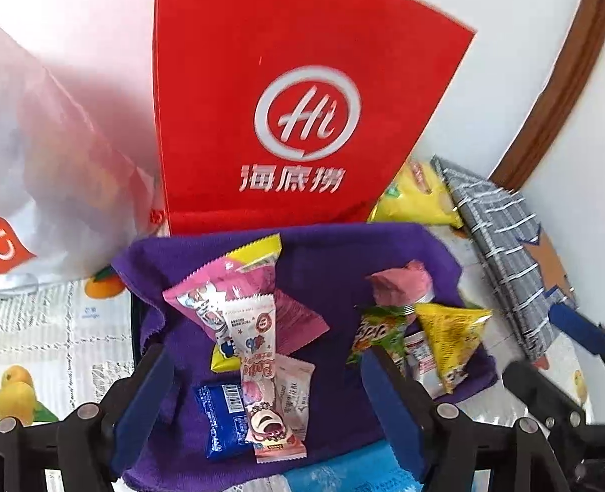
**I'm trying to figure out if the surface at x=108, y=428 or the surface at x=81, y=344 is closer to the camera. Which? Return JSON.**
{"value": "surface at x=108, y=428"}

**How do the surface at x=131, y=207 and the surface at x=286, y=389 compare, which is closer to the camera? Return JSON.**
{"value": "surface at x=286, y=389"}

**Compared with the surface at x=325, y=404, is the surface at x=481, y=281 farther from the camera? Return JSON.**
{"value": true}

